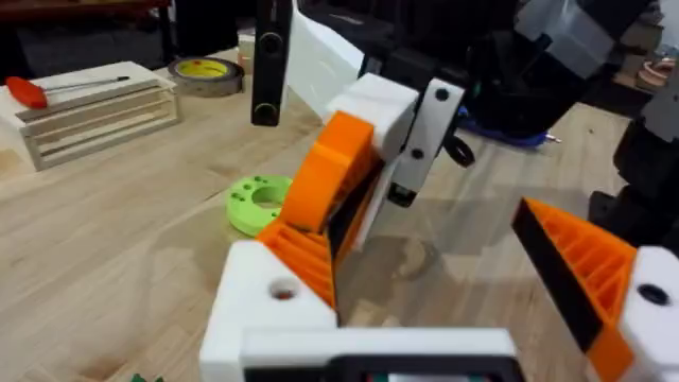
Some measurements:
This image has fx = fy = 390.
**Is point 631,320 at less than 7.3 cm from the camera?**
nope

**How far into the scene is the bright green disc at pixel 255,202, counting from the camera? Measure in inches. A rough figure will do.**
Roughly 16 in from the viewpoint.

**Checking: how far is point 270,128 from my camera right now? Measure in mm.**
560 mm or so.

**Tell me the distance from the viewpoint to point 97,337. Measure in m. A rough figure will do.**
Approximately 0.28 m.

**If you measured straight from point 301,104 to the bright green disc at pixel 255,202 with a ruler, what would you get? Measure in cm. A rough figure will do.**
They're about 27 cm apart.

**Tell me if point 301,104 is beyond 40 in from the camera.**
nope

